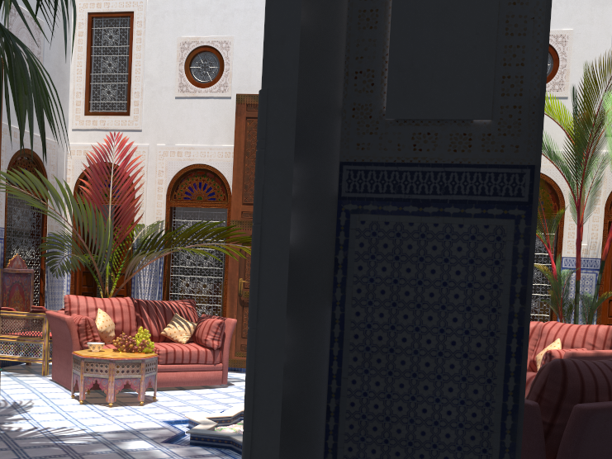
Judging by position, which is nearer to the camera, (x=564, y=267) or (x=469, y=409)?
(x=469, y=409)

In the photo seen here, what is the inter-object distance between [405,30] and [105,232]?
4429 mm

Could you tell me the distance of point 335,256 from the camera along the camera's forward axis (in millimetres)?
1840

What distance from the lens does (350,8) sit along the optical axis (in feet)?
6.17

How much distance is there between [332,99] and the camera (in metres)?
1.89

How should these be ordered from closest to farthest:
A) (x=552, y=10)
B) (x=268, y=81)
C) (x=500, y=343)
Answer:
(x=268, y=81)
(x=500, y=343)
(x=552, y=10)

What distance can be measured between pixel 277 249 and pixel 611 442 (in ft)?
4.77

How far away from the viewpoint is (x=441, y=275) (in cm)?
178

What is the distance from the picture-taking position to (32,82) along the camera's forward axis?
2780 mm

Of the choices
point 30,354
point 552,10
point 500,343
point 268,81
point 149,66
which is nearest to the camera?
point 268,81

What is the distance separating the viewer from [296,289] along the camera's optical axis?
1.87 metres

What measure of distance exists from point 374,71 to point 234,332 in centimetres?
496

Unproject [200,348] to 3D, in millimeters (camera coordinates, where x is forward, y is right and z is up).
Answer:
(5586, -826, -931)

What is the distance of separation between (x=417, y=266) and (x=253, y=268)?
44 cm

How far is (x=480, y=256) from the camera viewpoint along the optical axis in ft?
5.79

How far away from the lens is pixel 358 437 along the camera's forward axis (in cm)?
179

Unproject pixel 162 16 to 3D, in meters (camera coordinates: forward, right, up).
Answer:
(7.06, -1.34, 1.96)

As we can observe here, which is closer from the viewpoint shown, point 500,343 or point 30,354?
point 500,343

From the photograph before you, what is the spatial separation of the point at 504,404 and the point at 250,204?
5.06m

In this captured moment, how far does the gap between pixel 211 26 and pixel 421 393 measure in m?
5.77

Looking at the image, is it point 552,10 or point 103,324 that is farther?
point 552,10

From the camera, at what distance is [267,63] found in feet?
5.30

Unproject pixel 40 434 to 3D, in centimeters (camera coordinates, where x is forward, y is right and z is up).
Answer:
(374, -141, -109)
